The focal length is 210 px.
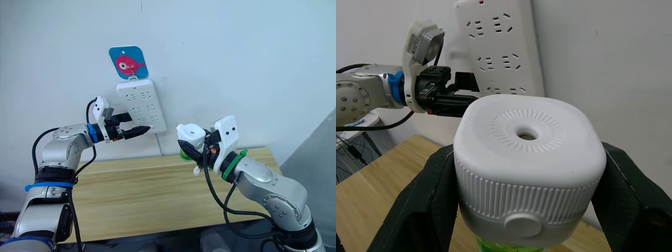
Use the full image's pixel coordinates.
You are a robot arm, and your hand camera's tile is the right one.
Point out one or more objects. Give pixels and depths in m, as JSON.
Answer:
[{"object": "mosquito repellent heater", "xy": [528, 168], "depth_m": 0.064}]

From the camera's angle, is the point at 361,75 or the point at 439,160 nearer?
the point at 439,160

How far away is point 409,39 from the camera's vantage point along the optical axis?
0.233 meters

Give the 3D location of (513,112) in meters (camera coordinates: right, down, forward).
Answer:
(0.004, -0.006, 0.095)

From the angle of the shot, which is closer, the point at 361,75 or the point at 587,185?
the point at 587,185

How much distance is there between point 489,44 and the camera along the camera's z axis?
0.241m

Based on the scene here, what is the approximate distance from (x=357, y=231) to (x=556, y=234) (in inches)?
20.56

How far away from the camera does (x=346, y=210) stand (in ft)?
1.590

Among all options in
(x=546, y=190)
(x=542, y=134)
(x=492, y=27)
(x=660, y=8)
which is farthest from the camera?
(x=492, y=27)

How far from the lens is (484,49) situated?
0.247 metres

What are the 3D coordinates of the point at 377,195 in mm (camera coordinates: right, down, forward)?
(-315, 174, 505)

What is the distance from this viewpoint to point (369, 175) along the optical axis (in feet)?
1.886

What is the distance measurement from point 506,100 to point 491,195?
0.165ft

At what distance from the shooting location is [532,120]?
91 mm

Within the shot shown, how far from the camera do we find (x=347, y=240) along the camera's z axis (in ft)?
1.378

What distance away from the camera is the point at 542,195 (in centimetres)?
6.4

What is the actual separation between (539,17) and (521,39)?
0.121 ft

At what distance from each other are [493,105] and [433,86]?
0.593 ft
